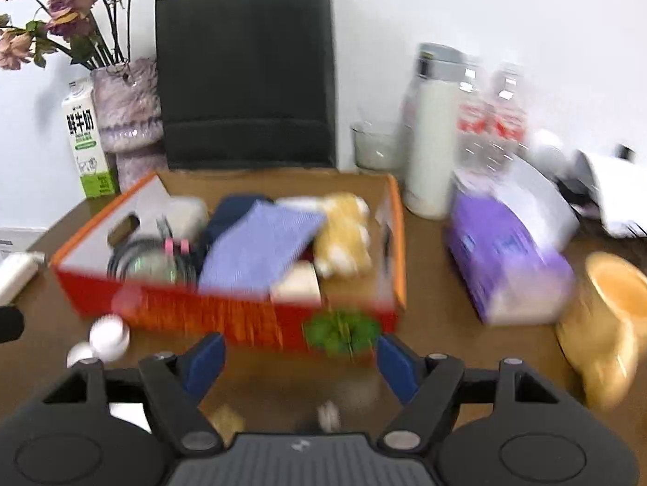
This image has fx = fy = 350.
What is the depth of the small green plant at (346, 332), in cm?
25.7
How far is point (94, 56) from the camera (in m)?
0.396
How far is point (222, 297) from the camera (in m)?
0.243
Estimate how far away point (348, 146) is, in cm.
54.0
